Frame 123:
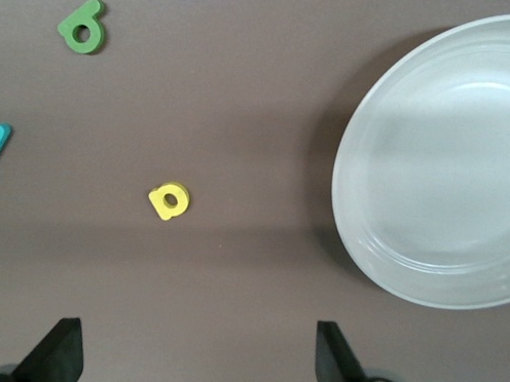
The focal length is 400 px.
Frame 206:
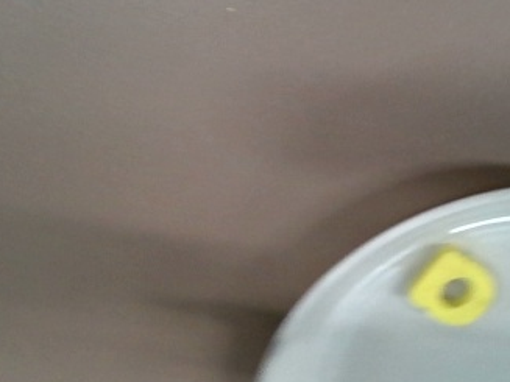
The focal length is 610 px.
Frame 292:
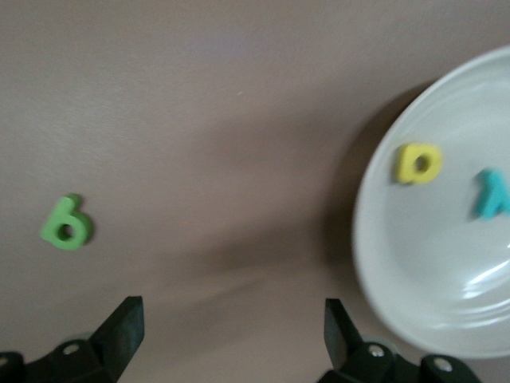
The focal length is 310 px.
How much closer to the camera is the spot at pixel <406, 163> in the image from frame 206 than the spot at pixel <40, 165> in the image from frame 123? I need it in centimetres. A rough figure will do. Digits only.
8
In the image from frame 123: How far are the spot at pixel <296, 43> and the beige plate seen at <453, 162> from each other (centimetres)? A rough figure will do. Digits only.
14
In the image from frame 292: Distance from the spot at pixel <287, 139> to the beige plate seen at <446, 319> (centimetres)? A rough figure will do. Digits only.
17
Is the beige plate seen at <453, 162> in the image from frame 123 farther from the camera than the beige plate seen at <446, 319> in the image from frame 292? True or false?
True.
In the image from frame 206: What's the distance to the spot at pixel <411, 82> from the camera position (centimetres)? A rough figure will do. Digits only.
19
